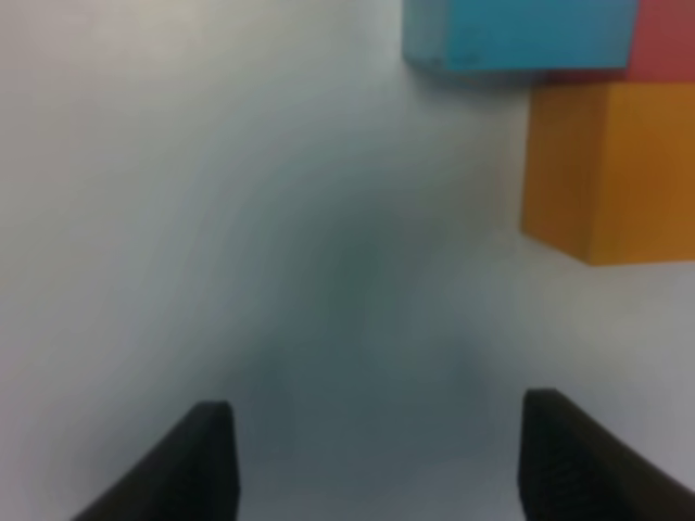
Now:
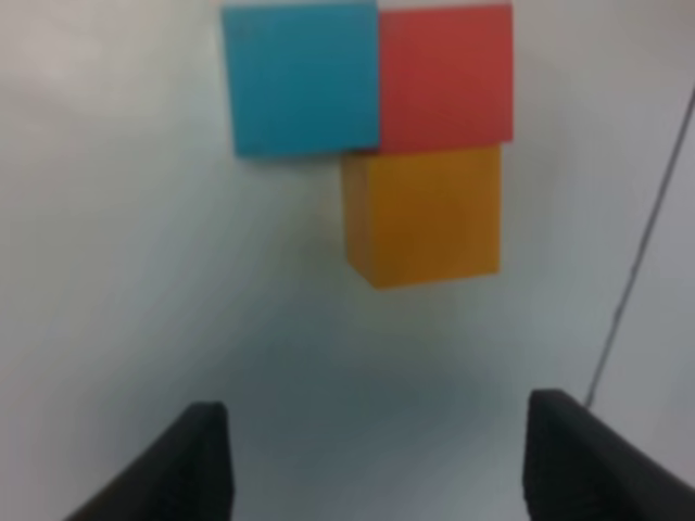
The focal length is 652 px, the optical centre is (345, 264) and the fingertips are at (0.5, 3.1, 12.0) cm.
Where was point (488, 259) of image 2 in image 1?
out of view
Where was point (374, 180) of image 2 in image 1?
[613, 111]
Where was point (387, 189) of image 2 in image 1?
[628, 124]
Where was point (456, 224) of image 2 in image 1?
out of view
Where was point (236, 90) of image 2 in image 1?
out of view
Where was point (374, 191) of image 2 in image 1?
[611, 125]
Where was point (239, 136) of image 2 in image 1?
[442, 41]
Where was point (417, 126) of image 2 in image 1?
[676, 45]
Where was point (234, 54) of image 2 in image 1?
out of view
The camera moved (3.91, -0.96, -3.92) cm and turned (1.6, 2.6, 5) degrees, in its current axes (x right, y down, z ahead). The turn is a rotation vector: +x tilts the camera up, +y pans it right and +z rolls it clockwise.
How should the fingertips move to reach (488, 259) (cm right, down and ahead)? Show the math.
Same point in image 1: out of view, so can't triangulate
Depth ≈ 19.3 cm
Right of the camera = (x - centre x) · depth / focal length = (488 - 345) · 19.3 / 652 = 4.2 cm
Down from the camera = (y - centre y) · depth / focal length = (259 - 264) · 19.3 / 652 = -0.1 cm
Offset = (right, down, depth) - fingertips = (4.2, -0.1, 19.3) - (0.5, 3.1, 12.0) = (3.7, -3.2, 7.3) cm
Would the fingertips close on that exact spot? no
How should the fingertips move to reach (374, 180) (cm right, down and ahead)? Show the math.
Same point in image 1: (613, 111)
Lens distortion: small
Corrected for the turn = (613, 111) rotated by (-1.6, -2.6, -5) degrees = (564, 112)
Parallax in x = 564 - 374 = 190 px
Pixels from centre = 564 - 345 = 219 px
Depth = (focal length · move right - pixels from centre · move ahead) / parallax = (652 · 3.91 - 219 · (-3.92)) / 190 = (2549.32 - (-858.48)) / 190 = 3407.8 / 190 = 17.9 cm
Right of the camera = (x - centre x) · depth / focal length = (374 - 345) · 17.9 / 652 = 0.8 cm
Down from the camera = (y - centre y) · depth / focal length = (180 - 264) · 17.9 / 652 = -2.3 cm
Offset = (right, down, depth) - fingertips = (0.8, -2.3, 17.9) - (0.5, 3.1, 12.0) = (0.3, -5.4, 5.9) cm
Would the fingertips close on that exact spot? no
